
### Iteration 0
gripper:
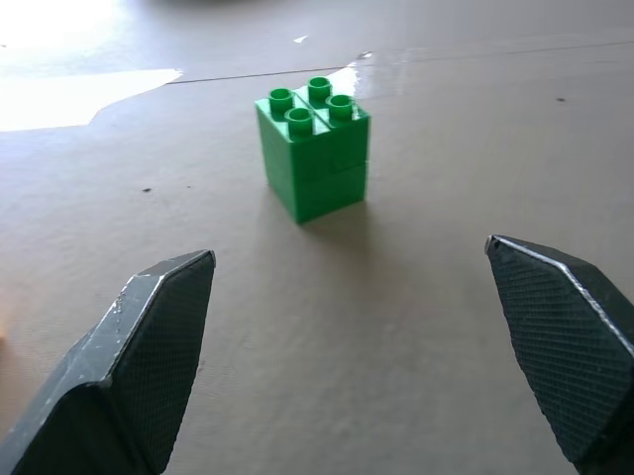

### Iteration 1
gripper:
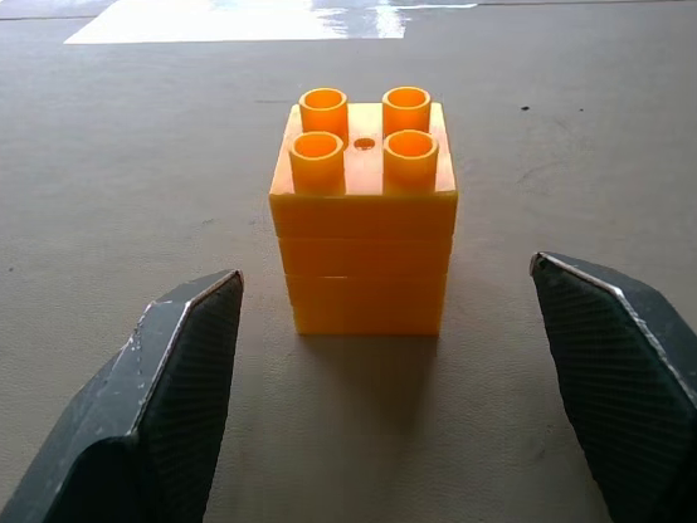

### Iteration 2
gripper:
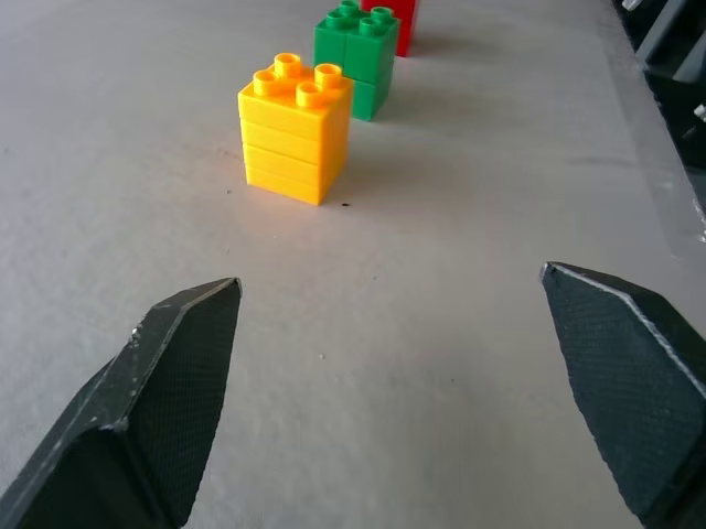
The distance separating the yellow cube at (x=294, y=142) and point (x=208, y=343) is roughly 9.6cm.
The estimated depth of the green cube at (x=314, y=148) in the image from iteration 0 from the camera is 14.9cm.
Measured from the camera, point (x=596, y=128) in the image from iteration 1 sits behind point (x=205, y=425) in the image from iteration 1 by 10.2cm.
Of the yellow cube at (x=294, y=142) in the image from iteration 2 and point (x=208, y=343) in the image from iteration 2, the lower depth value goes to point (x=208, y=343) in the image from iteration 2.
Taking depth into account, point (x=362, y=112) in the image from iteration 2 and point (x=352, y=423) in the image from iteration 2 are 15.0cm apart.
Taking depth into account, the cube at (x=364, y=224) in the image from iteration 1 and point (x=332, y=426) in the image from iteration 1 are 4.1cm apart.
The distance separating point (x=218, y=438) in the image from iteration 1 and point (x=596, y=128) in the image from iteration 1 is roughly 16.8cm.
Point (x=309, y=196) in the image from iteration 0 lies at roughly 16.3cm from the camera.
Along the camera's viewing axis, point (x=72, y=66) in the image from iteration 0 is 28.2cm out.
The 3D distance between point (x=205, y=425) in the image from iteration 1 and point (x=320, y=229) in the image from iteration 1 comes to 4.0cm.
